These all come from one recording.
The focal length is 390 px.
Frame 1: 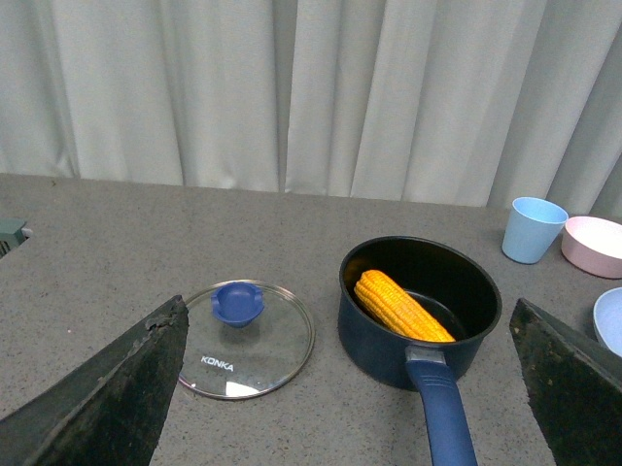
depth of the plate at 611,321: 19 inches
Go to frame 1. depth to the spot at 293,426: 14 inches
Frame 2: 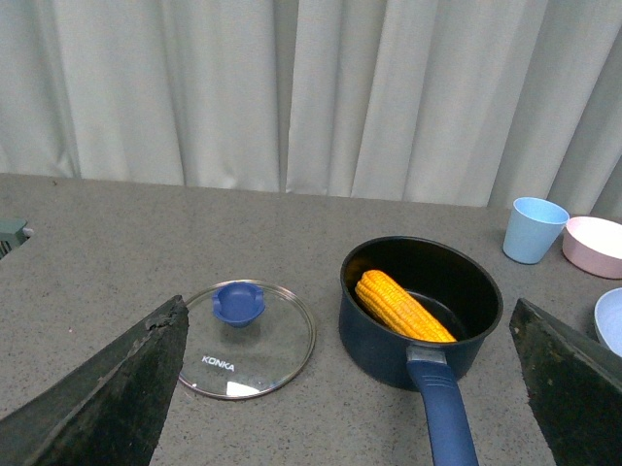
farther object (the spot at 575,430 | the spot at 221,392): The spot at 221,392
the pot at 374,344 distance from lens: 15 inches
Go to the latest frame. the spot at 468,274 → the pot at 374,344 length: 6 inches
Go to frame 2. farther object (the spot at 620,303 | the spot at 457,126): The spot at 457,126
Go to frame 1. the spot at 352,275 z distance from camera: 18 inches
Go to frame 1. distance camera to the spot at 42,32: 24 inches
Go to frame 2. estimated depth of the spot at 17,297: 19 inches
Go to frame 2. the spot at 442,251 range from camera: 18 inches
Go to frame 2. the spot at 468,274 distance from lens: 17 inches
